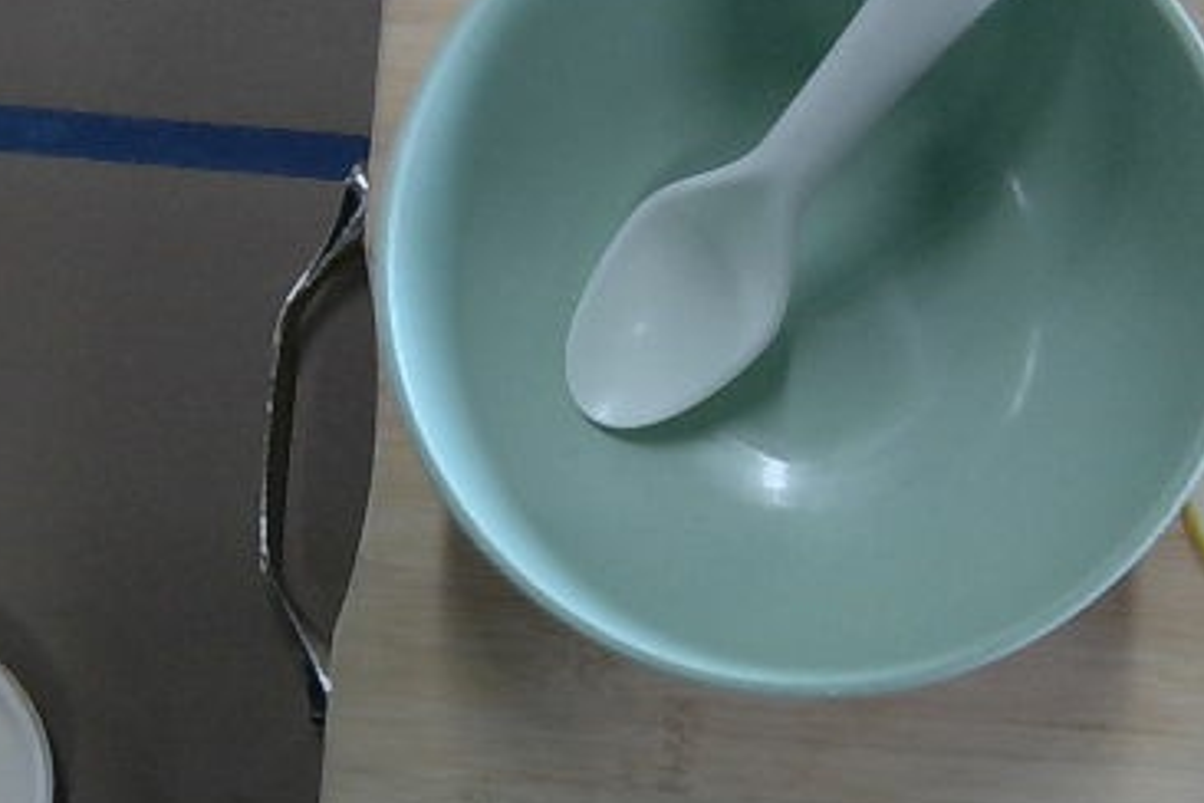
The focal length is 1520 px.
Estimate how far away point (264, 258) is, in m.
0.33
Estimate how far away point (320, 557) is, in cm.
32.2
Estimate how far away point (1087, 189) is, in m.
0.26
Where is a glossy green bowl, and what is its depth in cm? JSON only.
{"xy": [981, 416], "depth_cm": 27.3}
